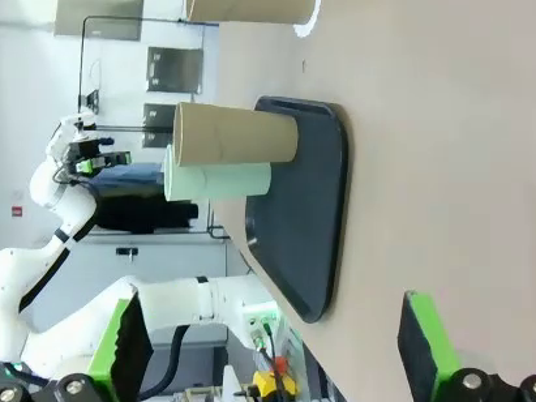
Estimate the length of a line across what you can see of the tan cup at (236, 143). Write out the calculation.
Actual size ≈ 7.1 cm
Edge pixels: (236, 108), (236, 163)
Size in the image = 163 - 108 = 55 px
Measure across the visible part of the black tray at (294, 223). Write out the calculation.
Actual size ≈ 26.0 cm
Edge pixels: (286, 298), (305, 101)
Size in the image = sqrt((305 - 286)^2 + (298 - 101)^2) = 198 px
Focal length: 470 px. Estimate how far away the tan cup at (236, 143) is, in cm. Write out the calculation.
Depth = focal length * actual size / size in the image = 470 * 7.1 / 55 = 60.7 cm
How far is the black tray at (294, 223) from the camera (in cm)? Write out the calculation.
Depth = focal length * actual size / size in the image = 470 * 26.0 / 198 = 61.7 cm
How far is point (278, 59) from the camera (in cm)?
71.1
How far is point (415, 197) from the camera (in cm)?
38.0
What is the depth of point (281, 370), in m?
1.009
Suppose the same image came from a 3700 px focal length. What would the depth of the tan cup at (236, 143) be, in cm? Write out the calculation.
Depth = focal length * actual size / size in the image = 3700 * 7.1 / 55 = 477.6 cm
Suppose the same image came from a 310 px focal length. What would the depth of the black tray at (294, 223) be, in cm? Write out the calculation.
Depth = focal length * actual size / size in the image = 310 * 26.0 / 198 = 40.7 cm
